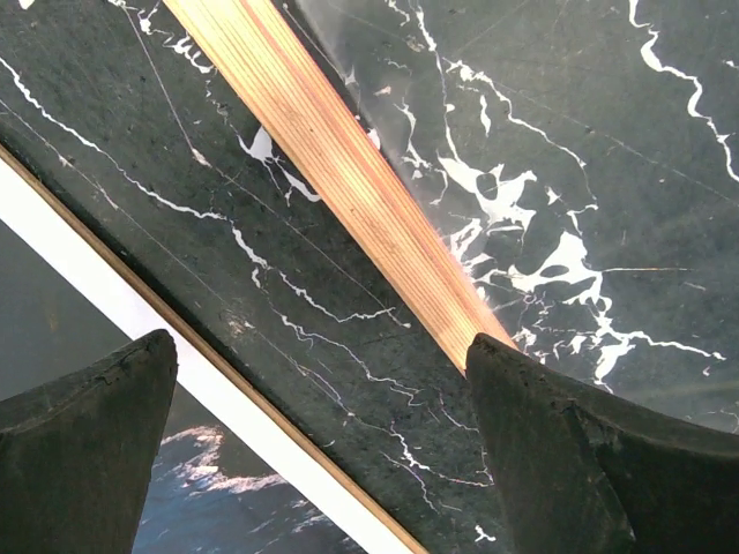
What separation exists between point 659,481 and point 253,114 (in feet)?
0.435

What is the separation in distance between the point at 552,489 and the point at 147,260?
0.454ft

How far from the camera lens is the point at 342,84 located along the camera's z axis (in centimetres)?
14.8

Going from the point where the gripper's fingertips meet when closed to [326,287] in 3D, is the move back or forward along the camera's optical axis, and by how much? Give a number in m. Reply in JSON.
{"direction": "forward", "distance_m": 0.030}

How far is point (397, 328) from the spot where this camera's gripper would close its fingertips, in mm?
48

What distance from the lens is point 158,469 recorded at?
0.204 meters

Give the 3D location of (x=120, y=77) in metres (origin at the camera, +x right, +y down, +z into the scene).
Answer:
(-0.072, -0.058, 0.139)

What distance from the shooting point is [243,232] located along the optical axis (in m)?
0.165

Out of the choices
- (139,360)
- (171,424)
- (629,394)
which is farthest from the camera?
(629,394)

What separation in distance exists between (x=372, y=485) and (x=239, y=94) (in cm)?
17.5

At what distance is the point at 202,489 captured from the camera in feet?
0.695

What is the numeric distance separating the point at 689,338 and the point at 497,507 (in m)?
0.113

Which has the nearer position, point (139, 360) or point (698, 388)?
point (139, 360)

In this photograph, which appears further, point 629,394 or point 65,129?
point 629,394

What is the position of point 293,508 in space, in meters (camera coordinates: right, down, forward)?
(-0.035, 0.105, 0.223)

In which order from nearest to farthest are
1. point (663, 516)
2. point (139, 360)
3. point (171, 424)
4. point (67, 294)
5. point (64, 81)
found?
1. point (663, 516)
2. point (139, 360)
3. point (64, 81)
4. point (67, 294)
5. point (171, 424)

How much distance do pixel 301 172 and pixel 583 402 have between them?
10.2 centimetres

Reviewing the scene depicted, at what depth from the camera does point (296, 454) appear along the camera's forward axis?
0.679 feet

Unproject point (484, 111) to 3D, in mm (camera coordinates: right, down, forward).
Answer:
(35, -51, 156)

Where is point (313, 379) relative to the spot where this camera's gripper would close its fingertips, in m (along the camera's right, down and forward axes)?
(-0.007, 0.021, 0.047)

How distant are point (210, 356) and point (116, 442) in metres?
0.081

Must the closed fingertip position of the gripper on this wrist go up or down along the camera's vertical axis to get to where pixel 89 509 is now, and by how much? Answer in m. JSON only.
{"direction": "down", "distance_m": 0.025}

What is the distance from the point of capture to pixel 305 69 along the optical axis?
0.468 feet

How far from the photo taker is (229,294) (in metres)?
0.175

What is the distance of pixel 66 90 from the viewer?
138mm

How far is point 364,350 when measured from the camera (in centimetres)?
19.2

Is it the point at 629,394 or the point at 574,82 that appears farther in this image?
the point at 629,394
